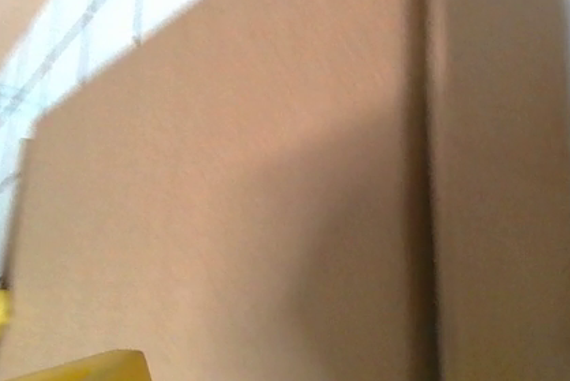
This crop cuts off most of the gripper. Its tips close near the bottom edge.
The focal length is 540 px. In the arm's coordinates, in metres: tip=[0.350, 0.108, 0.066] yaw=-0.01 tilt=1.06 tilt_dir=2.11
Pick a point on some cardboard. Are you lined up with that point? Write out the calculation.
Cardboard: at (302, 198)
Spot straight below the gripper: (381, 375)
Error right in the picture ≈ -0.019 m
Error up in the picture ≈ 0.038 m
Picture right, in the arm's axes = (cos(yaw), sin(yaw)) = (cos(-0.01), sin(-0.01)) = (1.000, -0.010)
Picture up, in the arm's axes = (-sin(yaw), cos(yaw)) = (0.010, 1.000)
Move = error right × picture right + error up × picture up = -0.019 × (1.000, -0.010) + 0.038 × (0.010, 1.000) = (-0.019, 0.038) m
Target = tip + move = (0.350, 0.108) + (-0.019, 0.038) = (0.331, 0.146) m
Distance to move = √((-0.019)² + 0.038²) = 0.042 m
Lined up (within 0.02 m)? 0.042 ≥ 0.02, so no
